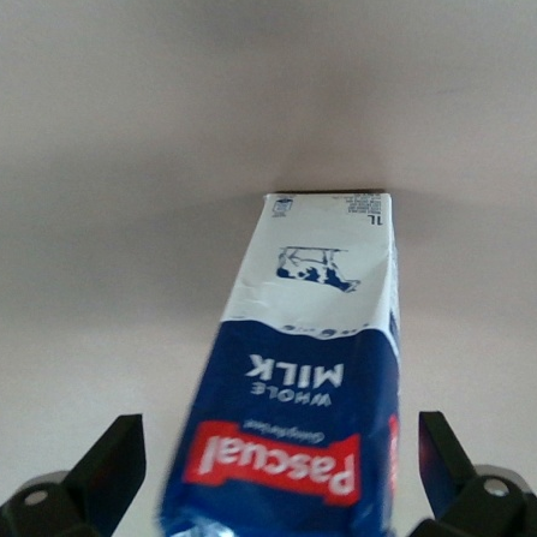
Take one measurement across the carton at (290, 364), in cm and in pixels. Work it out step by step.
Real size ~ 7.6 cm
Edge pixels: (207, 364), (399, 364)
Size in pixels = 399 - 207 = 192 px
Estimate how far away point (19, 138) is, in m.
0.277
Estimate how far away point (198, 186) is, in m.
0.283
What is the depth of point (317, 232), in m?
0.246
